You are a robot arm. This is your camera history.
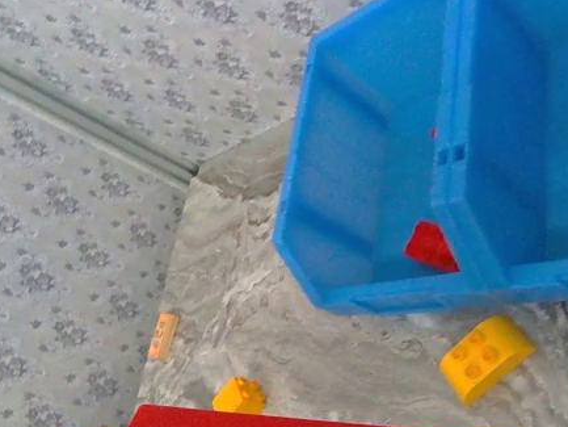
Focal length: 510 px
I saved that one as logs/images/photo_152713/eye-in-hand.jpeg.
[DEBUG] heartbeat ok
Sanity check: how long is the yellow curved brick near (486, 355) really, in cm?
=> 6.0
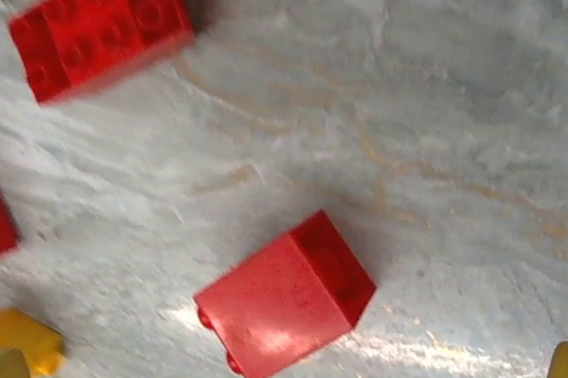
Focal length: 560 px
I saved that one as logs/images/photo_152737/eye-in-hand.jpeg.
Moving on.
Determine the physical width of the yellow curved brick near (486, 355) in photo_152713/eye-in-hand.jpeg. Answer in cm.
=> 3.6
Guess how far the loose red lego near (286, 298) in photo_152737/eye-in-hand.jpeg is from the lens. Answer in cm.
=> 15.3
